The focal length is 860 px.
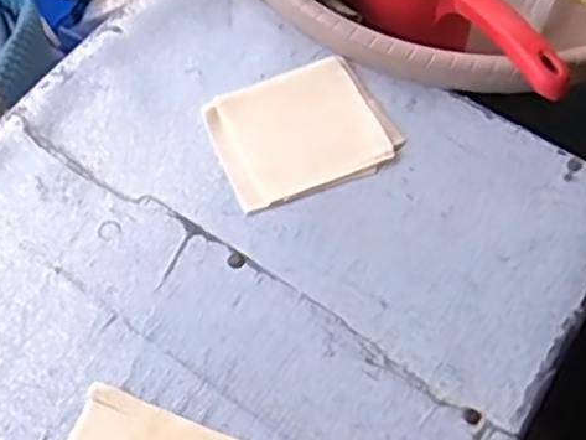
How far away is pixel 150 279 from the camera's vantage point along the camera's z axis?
1.824 ft

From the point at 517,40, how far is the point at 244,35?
206mm

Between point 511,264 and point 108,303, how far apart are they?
26.2cm

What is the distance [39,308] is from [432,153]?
284 millimetres

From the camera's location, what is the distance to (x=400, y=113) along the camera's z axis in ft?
2.04

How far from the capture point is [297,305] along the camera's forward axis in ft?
1.80

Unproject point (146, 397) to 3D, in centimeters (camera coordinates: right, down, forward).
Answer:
(-8.6, 10.4, 52.0)

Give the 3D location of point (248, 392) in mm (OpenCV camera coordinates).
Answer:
(-26, 101, 523)

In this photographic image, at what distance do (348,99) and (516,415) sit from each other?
245 mm

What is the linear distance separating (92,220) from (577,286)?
323 millimetres

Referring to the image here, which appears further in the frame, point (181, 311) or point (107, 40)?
point (107, 40)

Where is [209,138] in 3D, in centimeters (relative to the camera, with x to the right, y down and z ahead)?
(-5.9, -5.9, 60.8)

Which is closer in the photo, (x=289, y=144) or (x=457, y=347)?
(x=457, y=347)

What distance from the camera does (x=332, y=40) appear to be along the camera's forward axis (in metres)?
0.64

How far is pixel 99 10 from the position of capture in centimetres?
102.2

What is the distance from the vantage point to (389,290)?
1.831ft

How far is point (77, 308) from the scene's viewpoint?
0.55 m

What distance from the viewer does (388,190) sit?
592 millimetres

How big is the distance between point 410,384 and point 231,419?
0.11 metres

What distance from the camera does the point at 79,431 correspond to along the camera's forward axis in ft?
1.66
